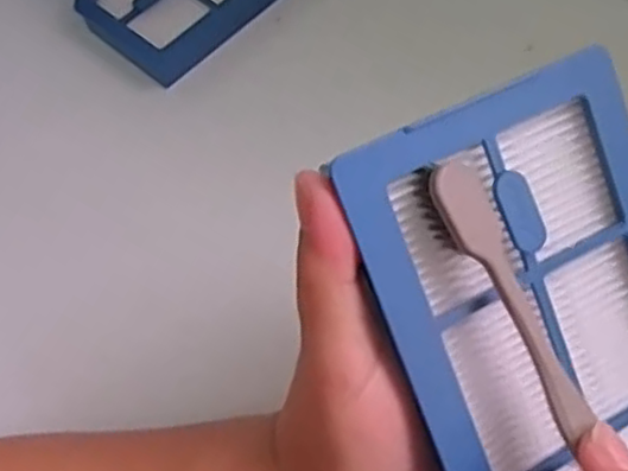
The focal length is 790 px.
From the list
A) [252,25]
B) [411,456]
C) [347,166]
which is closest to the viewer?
[347,166]

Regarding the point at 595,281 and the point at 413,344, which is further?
the point at 595,281

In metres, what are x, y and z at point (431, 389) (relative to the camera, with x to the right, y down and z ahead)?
(0.031, 0.040, 0.208)

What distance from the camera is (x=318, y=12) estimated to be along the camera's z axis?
0.45 metres

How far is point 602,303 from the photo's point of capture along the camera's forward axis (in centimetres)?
22.7

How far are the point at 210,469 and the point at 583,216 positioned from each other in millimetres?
131

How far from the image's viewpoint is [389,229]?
0.654ft

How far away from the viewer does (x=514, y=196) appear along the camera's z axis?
20.7 cm

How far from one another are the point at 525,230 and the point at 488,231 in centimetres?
1.4

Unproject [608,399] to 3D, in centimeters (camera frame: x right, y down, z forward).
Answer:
(8.5, 4.7, 23.0)

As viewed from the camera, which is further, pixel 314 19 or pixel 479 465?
pixel 314 19

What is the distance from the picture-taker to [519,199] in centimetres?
20.7

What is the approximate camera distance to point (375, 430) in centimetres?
20.8

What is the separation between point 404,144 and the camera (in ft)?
0.65

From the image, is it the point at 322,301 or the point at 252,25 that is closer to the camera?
the point at 322,301

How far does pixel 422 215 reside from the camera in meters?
0.21

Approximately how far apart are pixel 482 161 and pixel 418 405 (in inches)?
2.62

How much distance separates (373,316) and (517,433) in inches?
2.27

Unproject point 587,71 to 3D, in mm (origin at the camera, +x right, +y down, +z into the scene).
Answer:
(74, -44, 209)

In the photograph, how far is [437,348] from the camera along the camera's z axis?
0.21 metres

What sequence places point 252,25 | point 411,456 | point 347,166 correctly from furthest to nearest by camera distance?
point 252,25 > point 411,456 > point 347,166

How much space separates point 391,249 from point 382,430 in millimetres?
48
